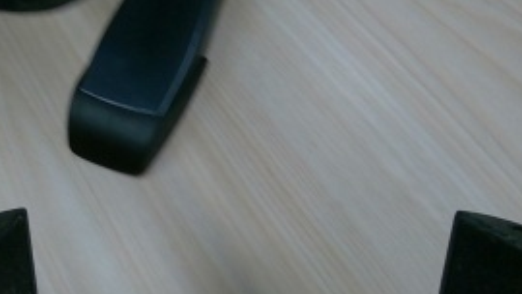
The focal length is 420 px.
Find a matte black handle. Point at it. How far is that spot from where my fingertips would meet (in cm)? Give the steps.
Where the fingertips would meet: pixel (233, 221), depth ~ 11.2 cm
Matte black handle: pixel (140, 80), depth ~ 18.1 cm
Forward = object depth - fingertip depth = 18.1 - 11.2 = 6.9 cm
Right of the fingertips ~ -3.5 cm
Down from the fingertips ~ -5.7 cm
Total distance = sqrt(forward**2 + right**2 + down**2) = sqrt(6.9**2 + (-3.5)**2 + (-5.7)**2) = 9.6 cm
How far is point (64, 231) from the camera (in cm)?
18.8
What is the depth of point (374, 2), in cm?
19.1
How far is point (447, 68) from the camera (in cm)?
17.8
